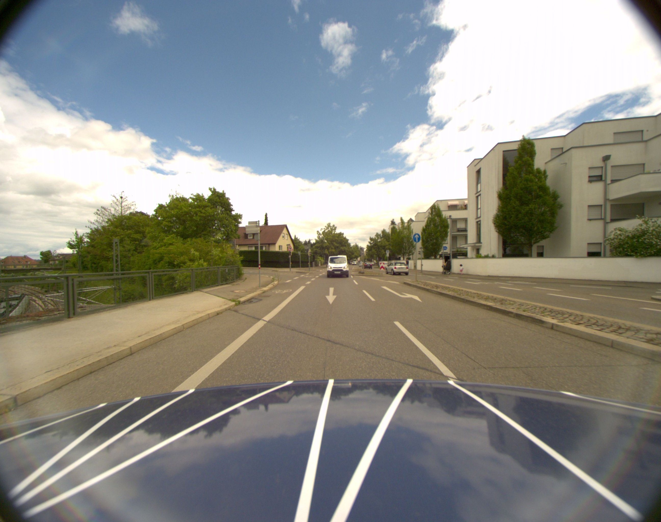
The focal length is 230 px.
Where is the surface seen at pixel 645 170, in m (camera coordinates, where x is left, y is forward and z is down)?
(-22.88, 16.92, -6.74)

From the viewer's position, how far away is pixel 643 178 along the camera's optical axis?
15.2 metres

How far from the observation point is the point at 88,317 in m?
6.19

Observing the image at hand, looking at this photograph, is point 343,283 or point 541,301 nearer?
point 541,301

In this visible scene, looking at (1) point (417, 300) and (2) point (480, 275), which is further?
(2) point (480, 275)

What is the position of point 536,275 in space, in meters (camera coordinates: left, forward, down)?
(-15.91, 18.04, 0.93)

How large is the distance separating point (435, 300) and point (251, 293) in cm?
850

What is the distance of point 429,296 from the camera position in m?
9.96

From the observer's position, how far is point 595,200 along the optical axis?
17563 mm

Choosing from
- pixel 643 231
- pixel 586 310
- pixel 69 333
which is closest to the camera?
pixel 69 333

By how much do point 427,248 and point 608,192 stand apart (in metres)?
19.7

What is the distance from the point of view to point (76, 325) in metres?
5.72

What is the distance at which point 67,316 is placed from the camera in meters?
5.71

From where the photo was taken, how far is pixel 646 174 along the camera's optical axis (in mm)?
15102

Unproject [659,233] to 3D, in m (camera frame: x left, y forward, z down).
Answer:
(-18.82, 13.34, -1.74)

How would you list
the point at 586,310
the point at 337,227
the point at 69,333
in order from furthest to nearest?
the point at 337,227 → the point at 586,310 → the point at 69,333

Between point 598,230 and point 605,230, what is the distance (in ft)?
1.04

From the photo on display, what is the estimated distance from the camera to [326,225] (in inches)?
2143

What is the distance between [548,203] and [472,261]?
698 centimetres

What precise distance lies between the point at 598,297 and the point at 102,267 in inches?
2707

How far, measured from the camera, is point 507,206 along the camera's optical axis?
767 inches

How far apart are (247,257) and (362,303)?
36109 millimetres

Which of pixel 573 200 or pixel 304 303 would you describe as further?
pixel 573 200
